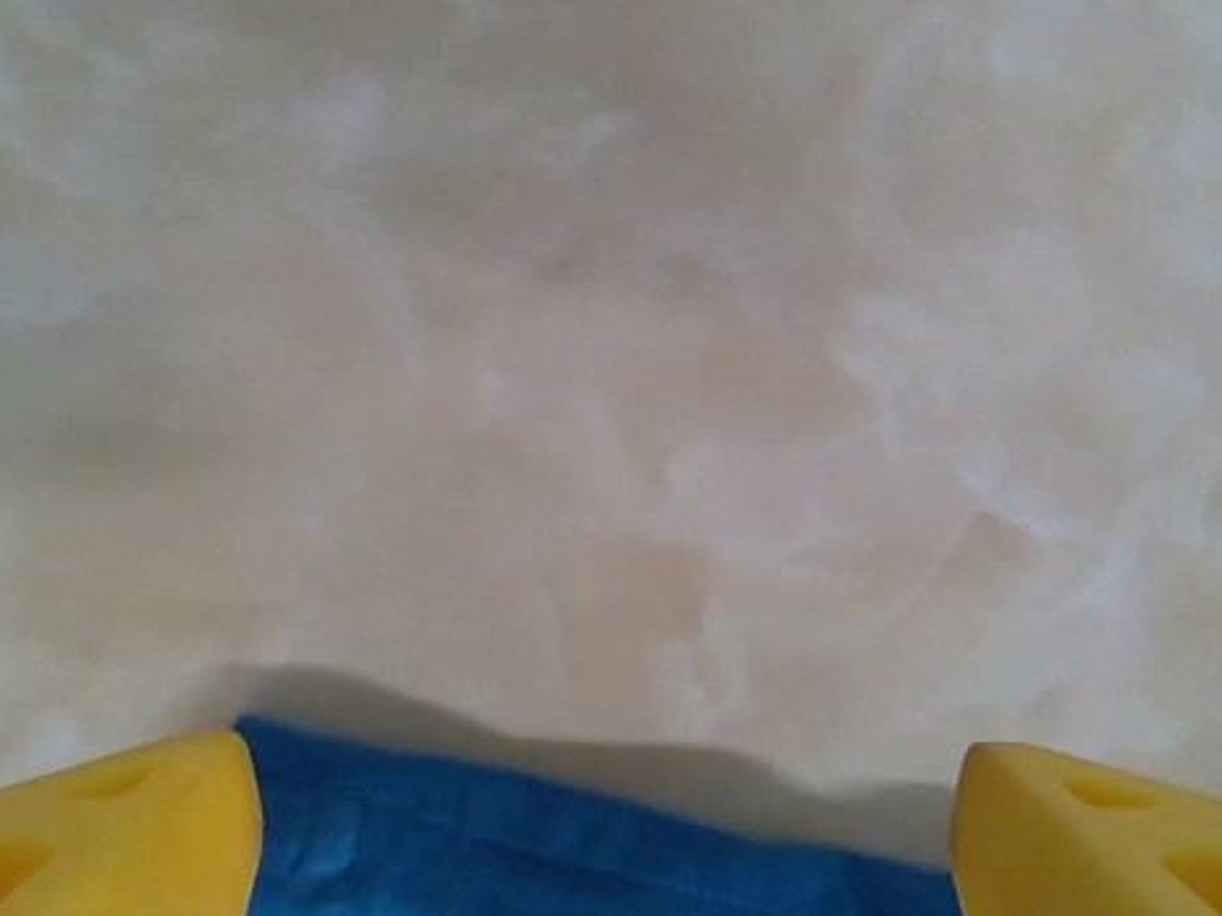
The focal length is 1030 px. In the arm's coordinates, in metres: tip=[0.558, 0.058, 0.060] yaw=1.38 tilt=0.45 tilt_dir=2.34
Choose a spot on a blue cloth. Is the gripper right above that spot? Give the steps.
Blue cloth: at (444, 896)
Spot straight below the gripper: (524, 655)
Offset right in the picture ≈ -0.011 m
Offset up in the picture ≈ -0.026 m
Picture right, in the arm's axes = (cos(yaw), sin(yaw)) = (cos(1.38), sin(1.38)) = (0.190, 0.982)
Picture up, in the arm's axes = (-sin(yaw), cos(yaw)) = (-0.982, 0.190)
Move = offset right × picture right + offset up × picture up = -0.011 × (0.190, 0.982) + (-0.026) × (-0.982, 0.190) = (0.023, -0.016) m
Goal = tip + move = (0.558, 0.058) + (0.023, -0.016) = (0.581, 0.042) m
Distance to move = √(0.023² + (-0.016)²) = 0.028 m
Lined up (within 0.02 m)? 0.028 ≥ 0.02, so no
